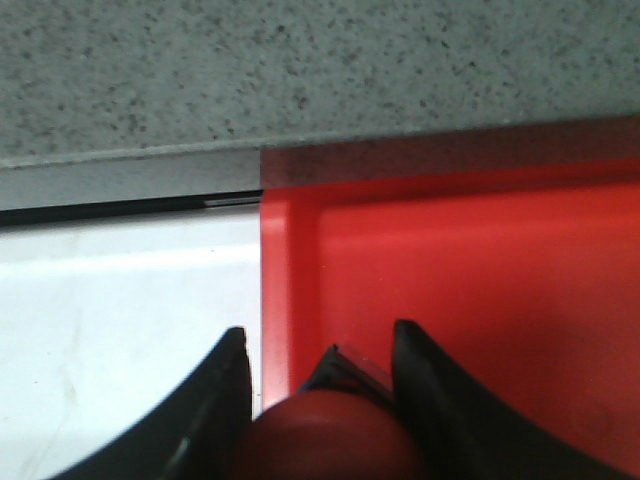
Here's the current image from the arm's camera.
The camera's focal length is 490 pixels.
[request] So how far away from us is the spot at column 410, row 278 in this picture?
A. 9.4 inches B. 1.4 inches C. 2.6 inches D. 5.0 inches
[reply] A.
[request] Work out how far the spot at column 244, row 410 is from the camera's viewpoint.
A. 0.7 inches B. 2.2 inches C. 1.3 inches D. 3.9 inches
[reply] D.
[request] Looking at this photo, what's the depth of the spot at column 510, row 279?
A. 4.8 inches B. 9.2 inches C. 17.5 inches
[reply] B.
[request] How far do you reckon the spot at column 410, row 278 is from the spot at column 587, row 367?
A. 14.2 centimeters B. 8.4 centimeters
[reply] B.
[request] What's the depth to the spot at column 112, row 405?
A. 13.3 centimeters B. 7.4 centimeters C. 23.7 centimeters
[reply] C.
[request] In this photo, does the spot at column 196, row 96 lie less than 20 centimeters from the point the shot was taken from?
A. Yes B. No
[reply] A.
